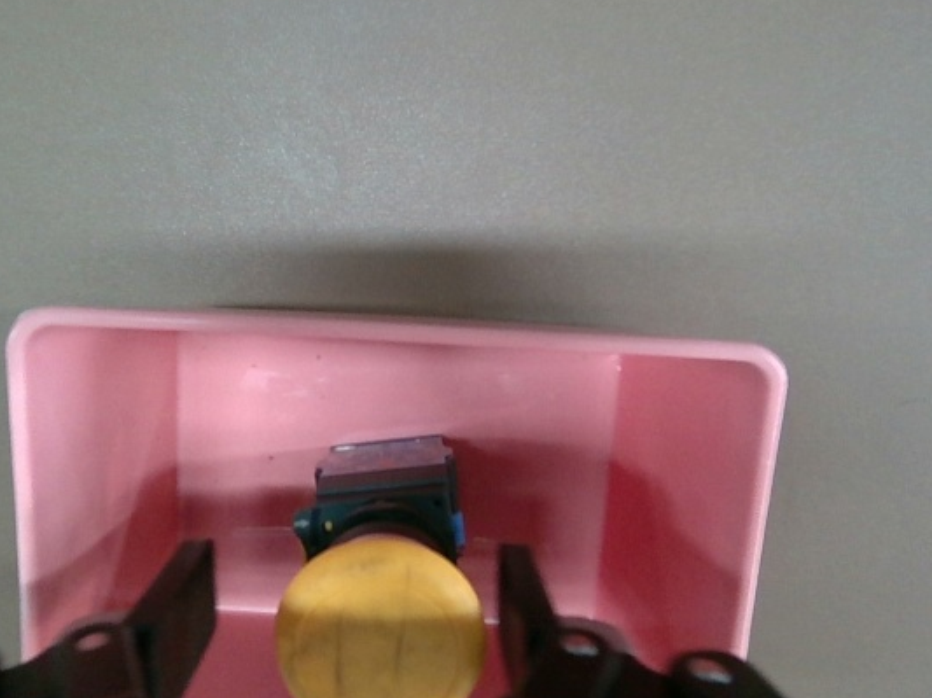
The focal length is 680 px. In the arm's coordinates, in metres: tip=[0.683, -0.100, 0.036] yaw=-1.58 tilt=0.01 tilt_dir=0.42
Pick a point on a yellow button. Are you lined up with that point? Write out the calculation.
Yellow button: pixel (378, 620)
Going straight down, the gripper lands at: (360, 576)
Error right in the image ≈ 0.006 m
Error up in the image ≈ 0.012 m (measured parallel to the ground, though from here the point appears below the landing spot)
Image right, in the arm's axes = (cos(yaw), sin(yaw)) = (cos(-1.58), sin(-1.58)) = (-0.009, -1.000)
Image up, in the arm's axes = (-sin(yaw), cos(yaw)) = (1.000, -0.009)
Move = error right · image right + error up · image up = 0.006 · (-0.009, -1.000) + 0.012 · (1.000, -0.009) = (0.012, -0.006) m
New position = tip + move = (0.683, -0.100) + (0.012, -0.006) = (0.695, -0.106) m
Length of the move = √(0.012² + (-0.006)²) = 0.013 m
Lined up (within 0.02 m)? 0.013 < 0.02, so yes
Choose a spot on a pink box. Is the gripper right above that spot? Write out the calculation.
Pink box: pixel (616, 453)
Going straight down, the gripper lands at: (360, 576)
Error right in the image ≈ 0.074 m
Error up in the image ≈ 0.019 m
Image right, in the arm's axes = (cos(yaw), sin(yaw)) = (cos(-1.58), sin(-1.58)) = (-0.009, -1.000)
Image up, in the arm's axes = (-sin(yaw), cos(yaw)) = (1.000, -0.009)
Move = error right · image right + error up · image up = 0.074 · (-0.009, -1.000) + 0.019 · (1.000, -0.009) = (0.018, -0.074) m
New position = tip + move = (0.683, -0.100) + (0.018, -0.074) = (0.701, -0.174) m
Length of the move = √(0.018² + (-0.074)²) = 0.076 m
Lined up (within 0.02 m)? 0.076 ≥ 0.02, so no
